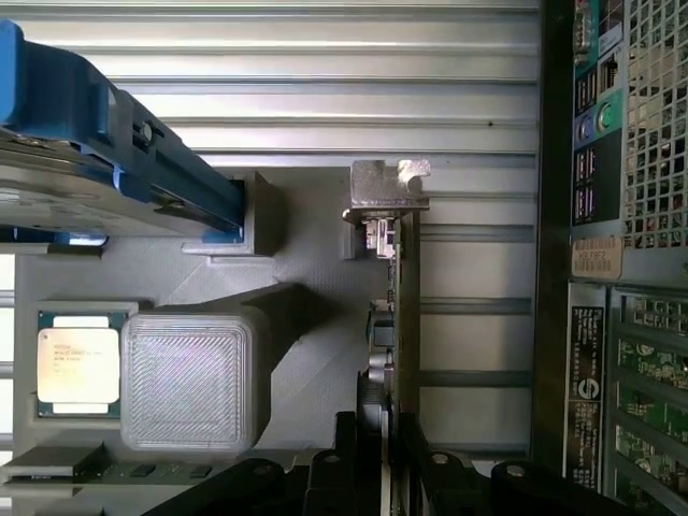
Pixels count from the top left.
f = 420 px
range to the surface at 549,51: 0.21 m.
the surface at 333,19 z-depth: 0.23 m.
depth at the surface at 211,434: 0.08 m.
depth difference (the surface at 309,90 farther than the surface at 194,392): 0.15 m.
